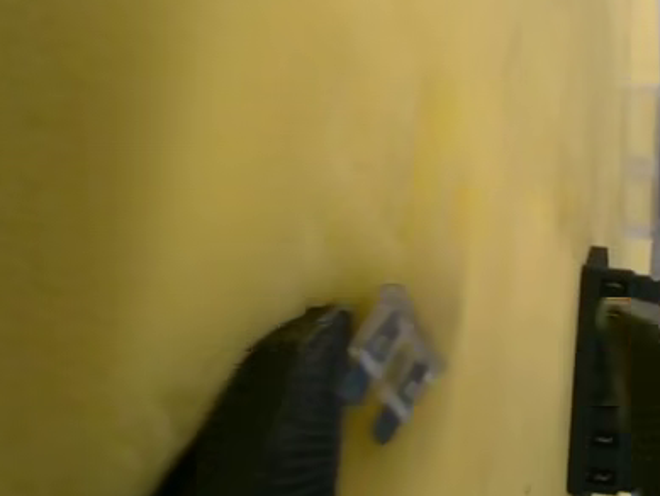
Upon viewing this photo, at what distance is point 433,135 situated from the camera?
4.59 inches

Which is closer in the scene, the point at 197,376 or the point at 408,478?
the point at 197,376

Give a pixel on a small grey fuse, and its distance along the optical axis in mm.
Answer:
(392, 362), 102 mm

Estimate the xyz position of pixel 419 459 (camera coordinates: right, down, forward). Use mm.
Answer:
(16, 37, 115)

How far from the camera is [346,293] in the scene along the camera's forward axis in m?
0.094

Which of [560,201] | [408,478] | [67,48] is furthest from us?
[560,201]

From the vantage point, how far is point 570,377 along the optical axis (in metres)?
0.254

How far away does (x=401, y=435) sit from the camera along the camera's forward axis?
109mm

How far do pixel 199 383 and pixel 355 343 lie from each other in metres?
0.033

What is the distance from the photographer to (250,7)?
0.071m

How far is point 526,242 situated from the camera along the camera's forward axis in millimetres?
178

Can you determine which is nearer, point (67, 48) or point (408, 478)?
point (67, 48)

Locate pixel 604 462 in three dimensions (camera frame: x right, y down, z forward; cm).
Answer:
(10.6, 8.3, 24.6)

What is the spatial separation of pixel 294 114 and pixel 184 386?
0.035m

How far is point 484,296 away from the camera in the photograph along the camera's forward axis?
145 mm

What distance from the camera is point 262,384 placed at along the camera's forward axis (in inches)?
2.62

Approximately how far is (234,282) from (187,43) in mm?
25
